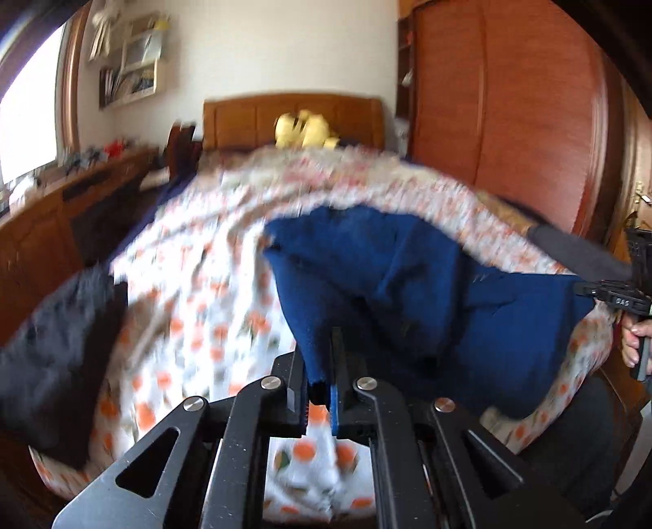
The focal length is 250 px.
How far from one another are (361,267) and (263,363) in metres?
0.25

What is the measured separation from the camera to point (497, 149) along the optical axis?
886 mm

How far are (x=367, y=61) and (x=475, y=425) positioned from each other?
2385mm

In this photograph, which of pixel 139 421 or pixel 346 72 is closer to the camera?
pixel 139 421

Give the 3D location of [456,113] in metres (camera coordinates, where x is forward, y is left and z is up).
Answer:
(1.096, -0.808, 0.942)

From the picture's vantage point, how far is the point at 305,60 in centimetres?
146.1

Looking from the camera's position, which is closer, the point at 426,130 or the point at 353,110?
the point at 426,130

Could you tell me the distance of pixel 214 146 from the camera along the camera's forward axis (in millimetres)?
1601

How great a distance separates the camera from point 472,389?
218mm

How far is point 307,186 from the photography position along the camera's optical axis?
862 millimetres

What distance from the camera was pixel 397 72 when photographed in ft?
5.22

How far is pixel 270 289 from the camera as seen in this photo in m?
0.40

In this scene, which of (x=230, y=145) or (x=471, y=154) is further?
(x=230, y=145)

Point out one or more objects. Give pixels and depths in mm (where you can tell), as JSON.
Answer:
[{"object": "wooden wardrobe", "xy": [509, 101]}, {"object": "yellow soft toy", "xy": [306, 130], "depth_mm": 1527}, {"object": "bed", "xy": [195, 285], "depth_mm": 416}, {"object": "black garment", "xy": [53, 358]}]

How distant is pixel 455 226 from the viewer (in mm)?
665

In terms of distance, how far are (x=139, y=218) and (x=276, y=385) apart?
1.24m

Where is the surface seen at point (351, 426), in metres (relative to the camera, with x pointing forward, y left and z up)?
(0.062, -0.009, -0.044)

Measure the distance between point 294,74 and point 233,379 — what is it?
211.4 cm
